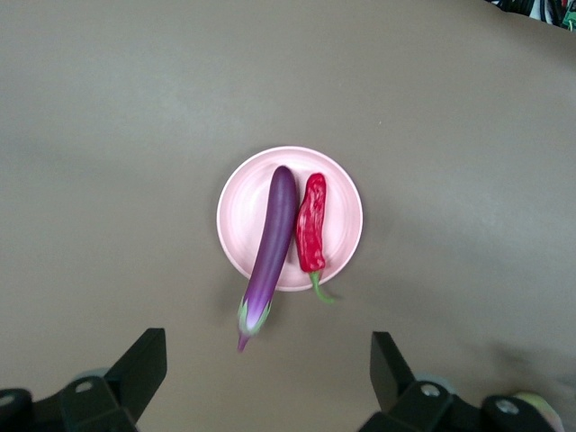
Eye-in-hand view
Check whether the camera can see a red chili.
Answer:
yes
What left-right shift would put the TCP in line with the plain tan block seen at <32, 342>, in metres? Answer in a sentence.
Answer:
I can't spot any plain tan block.
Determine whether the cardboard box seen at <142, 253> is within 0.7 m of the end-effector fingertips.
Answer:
This image doesn't seem to have a cardboard box in it.
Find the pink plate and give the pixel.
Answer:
<244, 211>
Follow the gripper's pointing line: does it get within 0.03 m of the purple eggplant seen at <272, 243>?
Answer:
yes
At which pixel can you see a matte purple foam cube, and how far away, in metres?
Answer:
I can't tell, because I don't see any matte purple foam cube.
